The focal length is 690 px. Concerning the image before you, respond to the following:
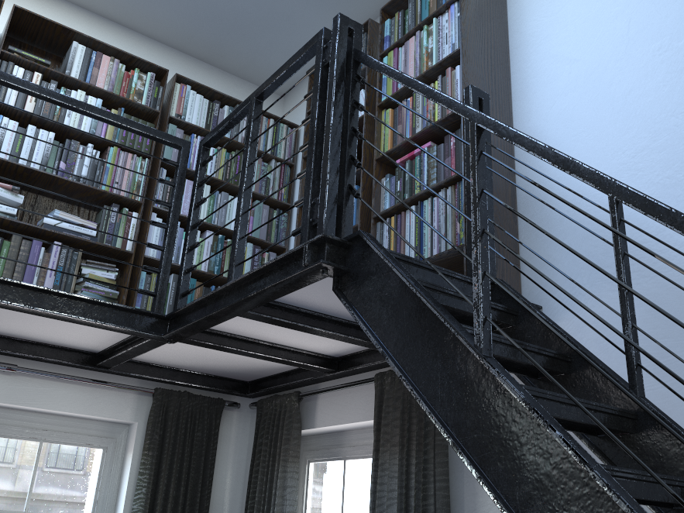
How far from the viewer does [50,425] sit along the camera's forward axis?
346 cm

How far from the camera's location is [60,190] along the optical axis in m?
3.53

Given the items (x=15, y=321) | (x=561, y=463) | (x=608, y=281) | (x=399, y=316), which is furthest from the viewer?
(x=15, y=321)

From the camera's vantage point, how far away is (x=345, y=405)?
327 centimetres

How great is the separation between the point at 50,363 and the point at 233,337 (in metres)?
1.08

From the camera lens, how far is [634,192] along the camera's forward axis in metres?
1.25

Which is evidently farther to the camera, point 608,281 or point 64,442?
point 64,442

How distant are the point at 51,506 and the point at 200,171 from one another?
1815mm

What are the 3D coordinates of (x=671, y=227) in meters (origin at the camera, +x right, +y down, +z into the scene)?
(0.56, -0.05, 1.17)

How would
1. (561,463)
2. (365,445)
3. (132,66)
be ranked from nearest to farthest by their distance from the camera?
(561,463) < (365,445) < (132,66)

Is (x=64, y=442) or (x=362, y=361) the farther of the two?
(x=64, y=442)

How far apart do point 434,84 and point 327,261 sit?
1293 mm

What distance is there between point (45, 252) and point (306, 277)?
2.07 meters

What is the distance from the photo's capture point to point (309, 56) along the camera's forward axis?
2.46 m

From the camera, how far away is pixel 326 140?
83.9 inches

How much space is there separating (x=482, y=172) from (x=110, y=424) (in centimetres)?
276

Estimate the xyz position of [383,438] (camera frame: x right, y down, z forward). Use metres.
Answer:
(0.17, 0.74, 2.80)

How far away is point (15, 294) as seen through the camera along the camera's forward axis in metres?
2.53

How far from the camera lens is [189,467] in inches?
141

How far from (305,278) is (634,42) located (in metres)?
1.46

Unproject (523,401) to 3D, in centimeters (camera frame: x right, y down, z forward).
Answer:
(35, 28, 133)

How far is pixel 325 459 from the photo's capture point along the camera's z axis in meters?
3.50

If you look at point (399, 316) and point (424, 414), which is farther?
point (424, 414)
